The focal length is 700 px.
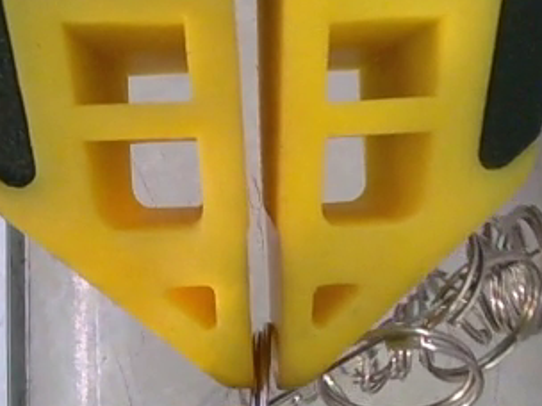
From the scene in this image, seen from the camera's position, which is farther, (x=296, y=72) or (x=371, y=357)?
(x=371, y=357)

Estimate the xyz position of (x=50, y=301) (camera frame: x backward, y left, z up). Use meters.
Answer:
(-0.269, 0.085, -0.038)

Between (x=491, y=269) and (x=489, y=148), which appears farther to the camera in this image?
(x=491, y=269)

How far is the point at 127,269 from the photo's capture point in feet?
0.239

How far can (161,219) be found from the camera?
7.4cm

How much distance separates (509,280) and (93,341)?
0.507ft

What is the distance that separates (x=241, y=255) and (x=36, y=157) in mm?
23

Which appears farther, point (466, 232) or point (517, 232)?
point (517, 232)

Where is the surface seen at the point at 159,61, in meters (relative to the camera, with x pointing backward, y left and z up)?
(-0.071, 0.011, 0.015)

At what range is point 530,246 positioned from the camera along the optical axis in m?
0.256

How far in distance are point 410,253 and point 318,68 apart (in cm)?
2.3

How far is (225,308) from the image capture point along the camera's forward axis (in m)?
0.076

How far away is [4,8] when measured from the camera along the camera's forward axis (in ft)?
0.198

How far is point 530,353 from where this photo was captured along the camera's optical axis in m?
0.252

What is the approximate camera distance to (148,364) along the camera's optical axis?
0.262m

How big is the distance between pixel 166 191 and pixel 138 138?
207mm

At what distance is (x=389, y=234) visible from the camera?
2.91 inches
